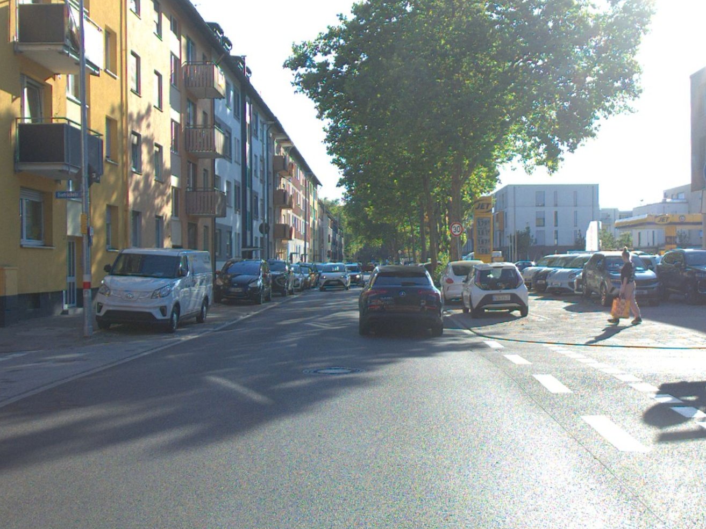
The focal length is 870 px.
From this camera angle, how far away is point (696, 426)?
777 centimetres

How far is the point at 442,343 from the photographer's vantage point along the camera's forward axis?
52.8 feet

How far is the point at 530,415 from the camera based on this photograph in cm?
844

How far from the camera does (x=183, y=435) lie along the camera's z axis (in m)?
7.69

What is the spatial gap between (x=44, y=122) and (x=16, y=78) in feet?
8.26

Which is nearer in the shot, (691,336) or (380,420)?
(380,420)

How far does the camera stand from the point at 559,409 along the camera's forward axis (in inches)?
342

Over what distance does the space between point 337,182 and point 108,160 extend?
38285 mm

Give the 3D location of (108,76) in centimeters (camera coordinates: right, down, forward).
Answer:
(-801, -590, 2915)

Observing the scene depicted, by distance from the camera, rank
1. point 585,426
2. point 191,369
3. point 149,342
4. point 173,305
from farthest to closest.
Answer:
point 173,305, point 149,342, point 191,369, point 585,426

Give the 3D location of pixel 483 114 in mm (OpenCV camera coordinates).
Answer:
(4644, -5097, 30649)

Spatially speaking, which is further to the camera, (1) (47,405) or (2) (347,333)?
(2) (347,333)

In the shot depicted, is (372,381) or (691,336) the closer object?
(372,381)

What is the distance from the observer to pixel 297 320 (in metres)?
23.8

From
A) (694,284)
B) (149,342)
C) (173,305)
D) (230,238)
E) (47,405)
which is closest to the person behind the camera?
(47,405)

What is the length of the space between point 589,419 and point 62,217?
19.9 metres

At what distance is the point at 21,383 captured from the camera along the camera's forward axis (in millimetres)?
11683

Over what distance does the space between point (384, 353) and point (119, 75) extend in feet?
65.1

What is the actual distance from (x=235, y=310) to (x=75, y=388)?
18.9 m

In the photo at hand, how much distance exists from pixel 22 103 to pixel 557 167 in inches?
794

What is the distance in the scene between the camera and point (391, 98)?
3587 centimetres

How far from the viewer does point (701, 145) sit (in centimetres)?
5472

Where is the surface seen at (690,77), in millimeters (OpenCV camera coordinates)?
(22240, -11802, 55893)
